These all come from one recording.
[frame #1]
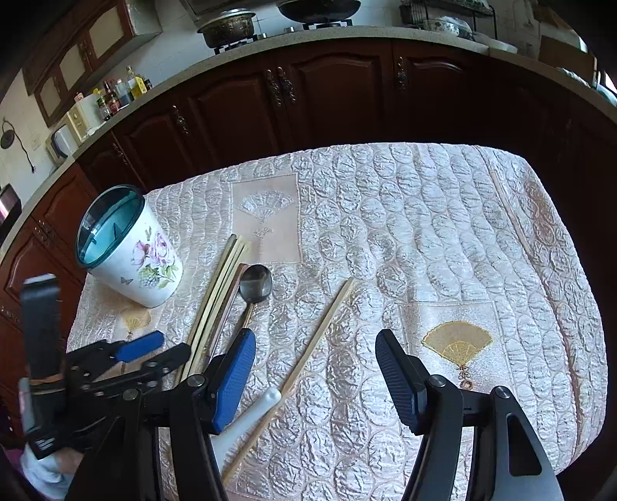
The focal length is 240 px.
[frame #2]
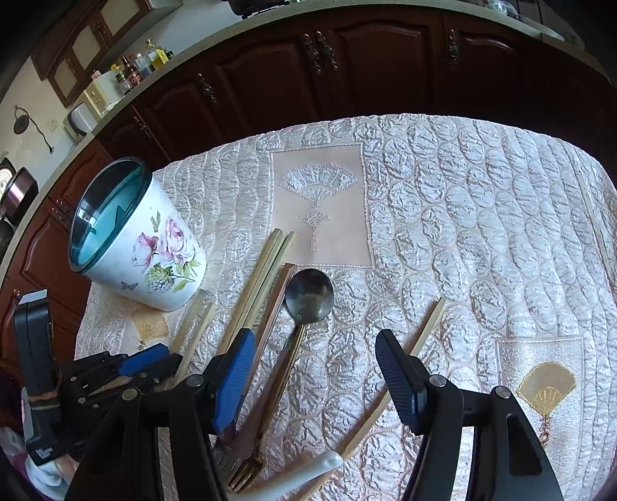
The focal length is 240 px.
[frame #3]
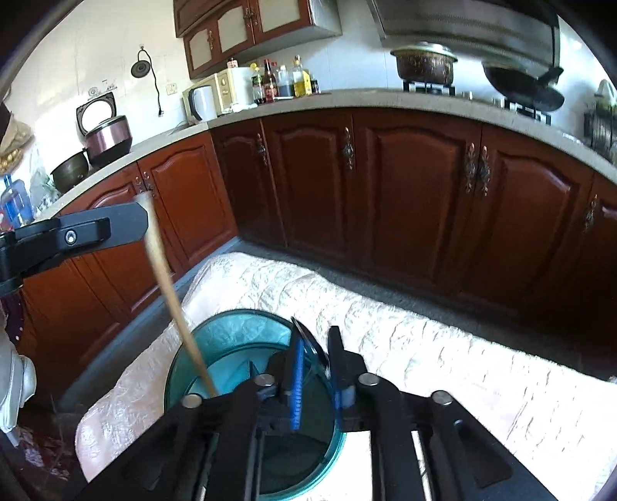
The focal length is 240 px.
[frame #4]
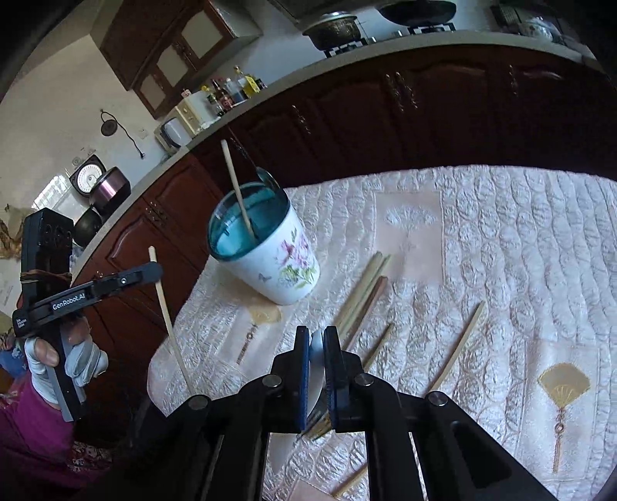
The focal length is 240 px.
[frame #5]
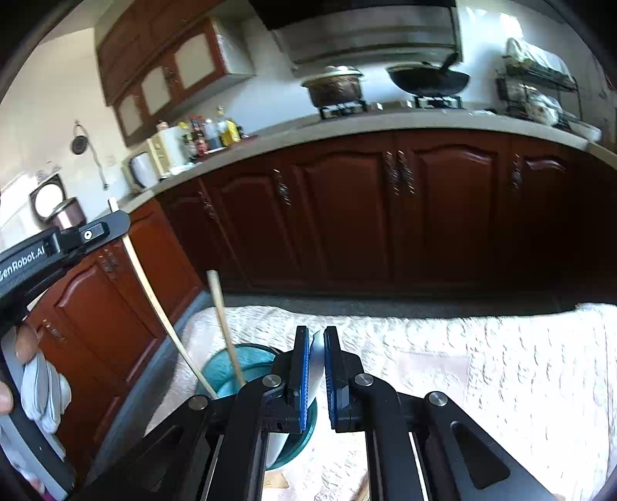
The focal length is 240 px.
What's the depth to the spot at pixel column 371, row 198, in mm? Around 767 millimetres.
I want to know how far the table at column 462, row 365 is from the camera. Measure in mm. Around 239 millimetres.
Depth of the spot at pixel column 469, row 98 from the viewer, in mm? Around 742 millimetres.
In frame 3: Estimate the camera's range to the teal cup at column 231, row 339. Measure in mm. Around 160 millimetres.
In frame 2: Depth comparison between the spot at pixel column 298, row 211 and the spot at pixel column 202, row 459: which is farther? The spot at pixel column 298, row 211.
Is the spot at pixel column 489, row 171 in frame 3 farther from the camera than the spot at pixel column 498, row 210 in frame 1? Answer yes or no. Yes.
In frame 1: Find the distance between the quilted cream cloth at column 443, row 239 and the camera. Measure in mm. Around 244 millimetres.
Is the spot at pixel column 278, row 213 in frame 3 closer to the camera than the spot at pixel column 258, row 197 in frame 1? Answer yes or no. No.
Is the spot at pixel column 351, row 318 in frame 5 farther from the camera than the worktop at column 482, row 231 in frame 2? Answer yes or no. Yes.
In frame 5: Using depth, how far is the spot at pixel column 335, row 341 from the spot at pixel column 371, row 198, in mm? Around 747 millimetres.
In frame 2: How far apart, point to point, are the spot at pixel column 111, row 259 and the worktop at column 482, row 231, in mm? Around 309 millimetres.
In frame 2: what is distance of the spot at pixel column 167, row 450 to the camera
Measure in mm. Around 142 millimetres.
